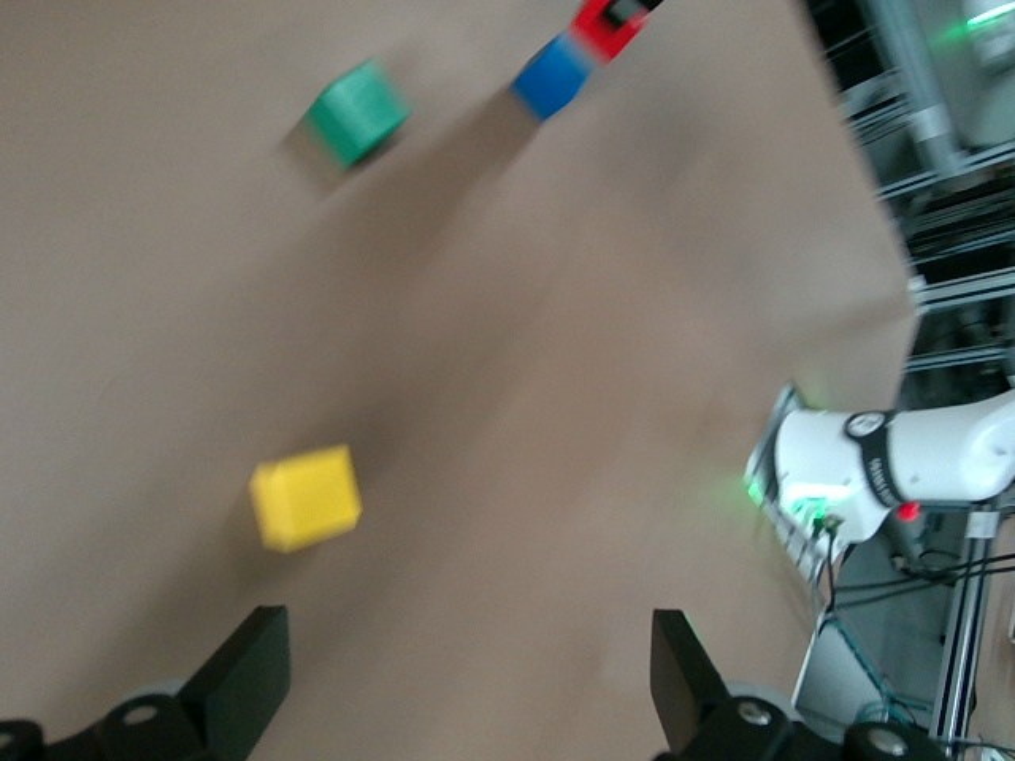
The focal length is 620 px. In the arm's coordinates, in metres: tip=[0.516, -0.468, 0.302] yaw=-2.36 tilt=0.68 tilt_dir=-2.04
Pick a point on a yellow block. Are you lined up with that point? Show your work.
Yellow block: pixel (305, 497)
Where the gripper would land if lowered vertically: (218, 525)
Offset right in the image ≈ 0.042 m
Offset up in the image ≈ 0.019 m
Image right, in the arm's axes = (cos(yaw), sin(yaw)) = (cos(-2.36), sin(-2.36)) = (-0.710, -0.704)
Image up, in the arm's axes = (-sin(yaw), cos(yaw)) = (0.704, -0.710)
Move = offset right * image right + offset up * image up = 0.042 * (-0.710, -0.704) + 0.019 * (0.704, -0.710) = (-0.016, -0.043) m
New position = tip + move = (0.516, -0.468) + (-0.016, -0.043) = (0.500, -0.511) m
Length of the move = sqrt((-0.016)^2 + (-0.043)^2) = 0.046 m
Lined up (within 0.02 m)? 0.046 >= 0.02, so no
